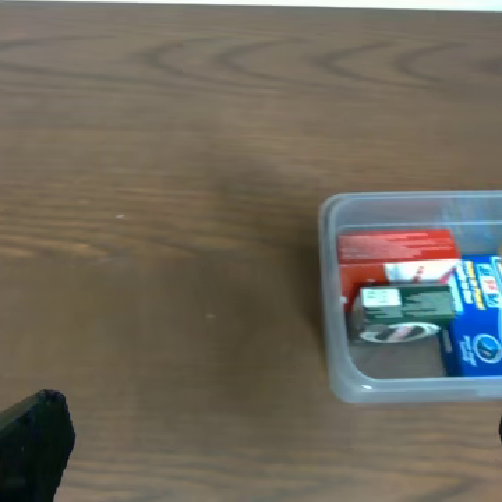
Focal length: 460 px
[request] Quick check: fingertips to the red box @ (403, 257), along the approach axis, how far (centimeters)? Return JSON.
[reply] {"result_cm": 20.8}
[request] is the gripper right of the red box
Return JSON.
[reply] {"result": false}
